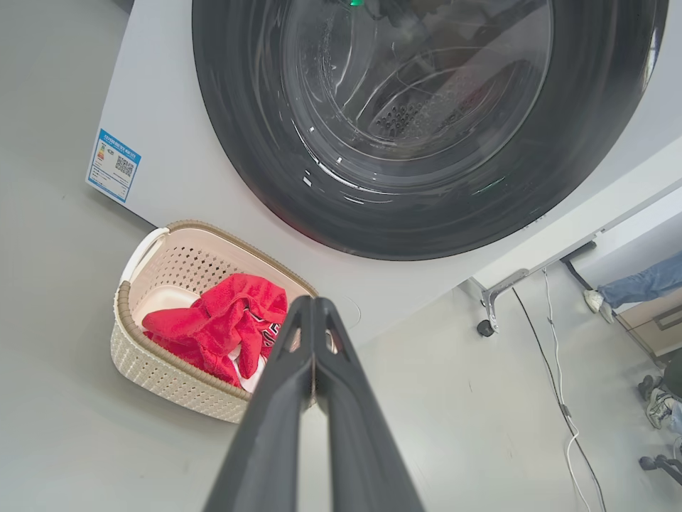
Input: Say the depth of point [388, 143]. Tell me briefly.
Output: Somewhere near 0.480 m.
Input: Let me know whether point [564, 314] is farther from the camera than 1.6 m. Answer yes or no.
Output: yes
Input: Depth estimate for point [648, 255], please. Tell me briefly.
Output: About 2.959 m.
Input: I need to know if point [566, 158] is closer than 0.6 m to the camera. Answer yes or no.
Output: yes
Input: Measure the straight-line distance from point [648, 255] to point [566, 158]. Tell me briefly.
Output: About 3.453 m, straight-line.
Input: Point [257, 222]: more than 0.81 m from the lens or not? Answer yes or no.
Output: no
